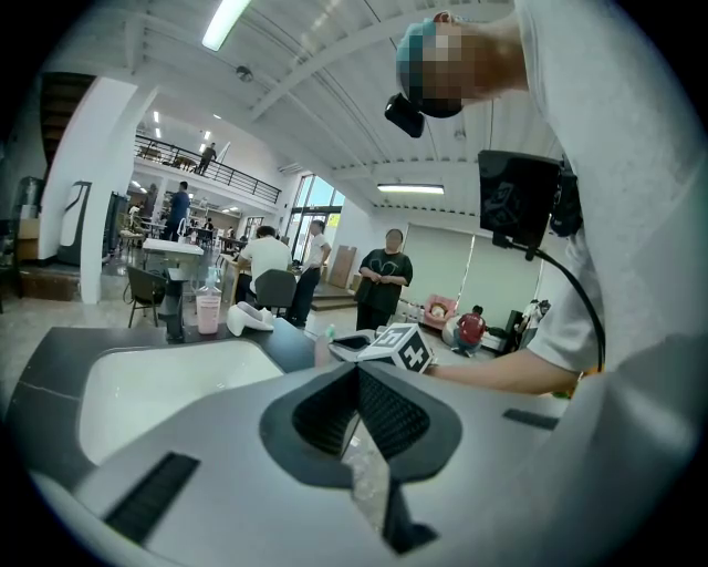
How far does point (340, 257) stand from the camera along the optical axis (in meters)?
4.668

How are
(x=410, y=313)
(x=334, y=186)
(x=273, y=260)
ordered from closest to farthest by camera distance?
1. (x=273, y=260)
2. (x=334, y=186)
3. (x=410, y=313)

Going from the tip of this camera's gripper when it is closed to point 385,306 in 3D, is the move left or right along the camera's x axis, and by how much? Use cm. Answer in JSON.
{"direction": "right", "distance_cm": 31.4}

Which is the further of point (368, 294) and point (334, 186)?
point (334, 186)

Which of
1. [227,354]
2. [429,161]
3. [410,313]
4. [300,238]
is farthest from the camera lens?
[300,238]

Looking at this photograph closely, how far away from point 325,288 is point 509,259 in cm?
430.5

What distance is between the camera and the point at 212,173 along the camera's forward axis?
3169 mm

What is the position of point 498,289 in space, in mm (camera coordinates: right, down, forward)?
(3077, 147, 2916)

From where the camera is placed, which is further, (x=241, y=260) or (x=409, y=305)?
(x=409, y=305)

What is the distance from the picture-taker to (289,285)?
1653mm

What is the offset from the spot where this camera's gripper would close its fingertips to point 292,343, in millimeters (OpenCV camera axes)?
(-206, 143, 390)

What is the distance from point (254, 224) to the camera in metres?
4.568

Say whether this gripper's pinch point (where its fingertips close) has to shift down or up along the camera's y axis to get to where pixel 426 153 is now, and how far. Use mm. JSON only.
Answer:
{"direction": "up", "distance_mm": 1776}

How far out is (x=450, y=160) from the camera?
5.709ft

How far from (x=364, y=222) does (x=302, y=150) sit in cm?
246.7

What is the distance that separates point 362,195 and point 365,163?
4.341 ft

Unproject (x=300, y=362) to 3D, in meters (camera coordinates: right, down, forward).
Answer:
(-0.149, 0.222, 0.424)

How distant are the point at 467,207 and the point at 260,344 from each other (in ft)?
12.869

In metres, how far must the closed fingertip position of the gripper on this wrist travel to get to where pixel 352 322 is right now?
2.876

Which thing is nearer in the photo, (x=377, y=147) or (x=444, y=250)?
(x=377, y=147)

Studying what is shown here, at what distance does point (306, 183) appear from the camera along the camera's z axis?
4.813 metres

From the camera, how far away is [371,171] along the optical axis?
8.072 feet

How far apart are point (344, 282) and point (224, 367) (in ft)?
14.010

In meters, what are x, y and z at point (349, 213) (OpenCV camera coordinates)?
(-0.153, -2.013, 4.605)

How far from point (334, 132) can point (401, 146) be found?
2.988 feet

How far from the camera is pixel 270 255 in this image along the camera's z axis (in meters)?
1.558

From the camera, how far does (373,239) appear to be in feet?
13.944
